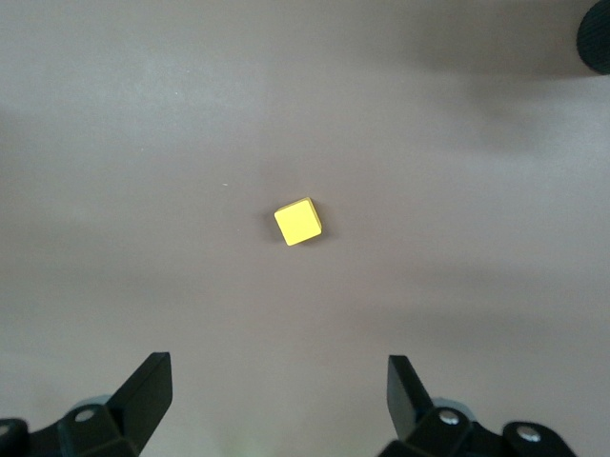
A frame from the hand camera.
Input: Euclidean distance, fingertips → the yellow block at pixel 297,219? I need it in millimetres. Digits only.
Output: 337
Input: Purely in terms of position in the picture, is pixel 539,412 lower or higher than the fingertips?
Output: lower
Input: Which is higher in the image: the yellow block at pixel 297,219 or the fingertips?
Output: the yellow block at pixel 297,219
